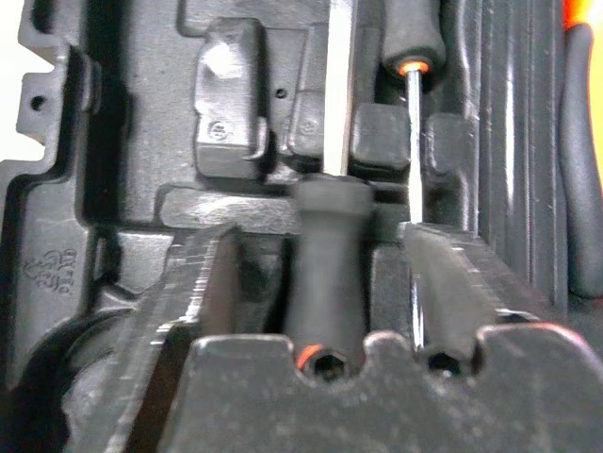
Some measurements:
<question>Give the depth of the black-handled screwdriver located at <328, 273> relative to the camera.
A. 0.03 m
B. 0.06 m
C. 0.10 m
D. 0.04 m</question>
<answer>C</answer>
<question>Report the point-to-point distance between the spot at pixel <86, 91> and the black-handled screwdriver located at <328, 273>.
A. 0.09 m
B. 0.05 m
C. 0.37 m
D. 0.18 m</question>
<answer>A</answer>
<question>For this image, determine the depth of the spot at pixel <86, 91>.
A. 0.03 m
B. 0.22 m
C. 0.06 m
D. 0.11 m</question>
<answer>D</answer>
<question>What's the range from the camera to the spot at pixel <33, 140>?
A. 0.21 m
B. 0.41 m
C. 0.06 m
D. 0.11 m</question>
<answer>D</answer>
